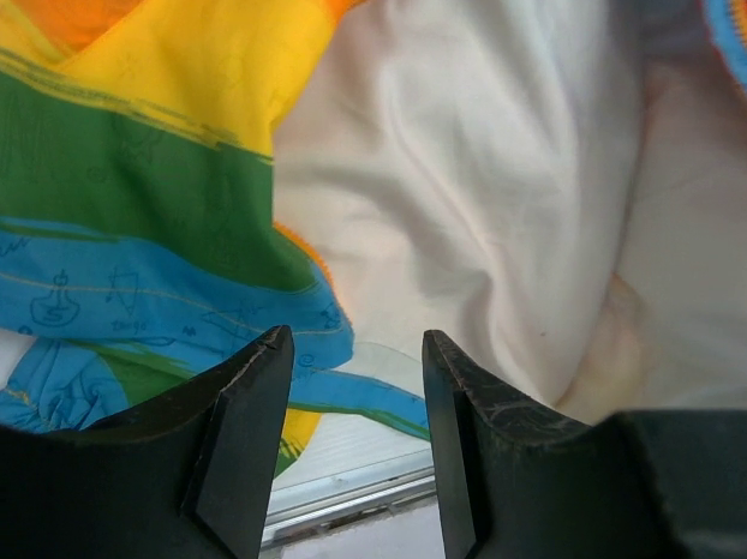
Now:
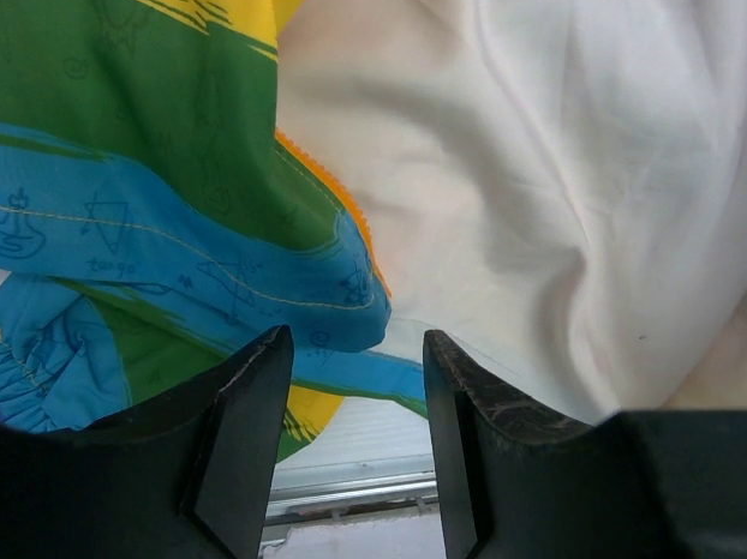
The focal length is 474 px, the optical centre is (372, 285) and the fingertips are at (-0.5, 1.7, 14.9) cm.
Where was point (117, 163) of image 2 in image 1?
[129, 243]
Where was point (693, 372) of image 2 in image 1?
[584, 358]
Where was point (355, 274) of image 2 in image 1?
[331, 305]
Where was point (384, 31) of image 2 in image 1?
[329, 131]
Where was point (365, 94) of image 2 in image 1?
[318, 175]
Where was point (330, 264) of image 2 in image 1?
[314, 299]
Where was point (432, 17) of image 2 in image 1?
[362, 120]
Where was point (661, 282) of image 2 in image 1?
[548, 290]
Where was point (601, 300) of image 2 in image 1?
[508, 309]
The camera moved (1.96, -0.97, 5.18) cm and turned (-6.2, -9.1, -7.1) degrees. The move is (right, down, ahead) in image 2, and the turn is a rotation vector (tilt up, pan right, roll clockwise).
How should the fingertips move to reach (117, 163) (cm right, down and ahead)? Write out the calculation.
Match in image 1: (129, 243)
Lens distortion: small
Without the rotation = (129, 243) rotated by (6.2, 9.1, 7.1) degrees = (224, 171)
Disparity in x = 224 - 117 = 107 px
Pixels from centre = 224 - 372 = -148 px
Depth = (focal length · move right - pixels from centre · move ahead) / disparity = (474 · 1.96 - (-148) · 5.18) / 107 = (929.04 - (-766.64)) / 107 = 1695.68 / 107 = 15.8 cm
Right of the camera = (x - centre x) · depth / focal length = (117 - 372) · 15.8 / 474 = -8.5 cm
Down from the camera = (y - centre y) · depth / focal length = (163 - 285) · 15.8 / 474 = -4.1 cm
Offset = (right, down, depth) - fingertips = (-8.5, -4.1, 15.8) - (-0.5, 1.7, 14.9) = (-8.0, -5.8, 0.9) cm
Between the fingers? no
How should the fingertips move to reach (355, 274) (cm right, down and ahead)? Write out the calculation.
Match in image 1: (331, 305)
Lens distortion: small
Without the rotation = (331, 305) rotated by (6.2, 9.1, 7.1) degrees = (407, 253)
Disparity in x = 407 - 355 = 52 px
Pixels from centre = 407 - 372 = 35 px
Depth = (focal length · move right - pixels from centre · move ahead) / disparity = (474 · 1.96 - 35 · 5.18) / 52 = (929.04 - 181.3) / 52 = 747.74 / 52 = 14.4 cm
Right of the camera = (x - centre x) · depth / focal length = (355 - 372) · 14.4 / 474 = -0.5 cm
Down from the camera = (y - centre y) · depth / focal length = (274 - 285) · 14.4 / 474 = -0.3 cm
Offset = (right, down, depth) - fingertips = (-0.5, -0.3, 14.4) - (-0.5, 1.7, 14.9) = (0.0, -2.0, -0.5) cm
Between the fingers? maybe
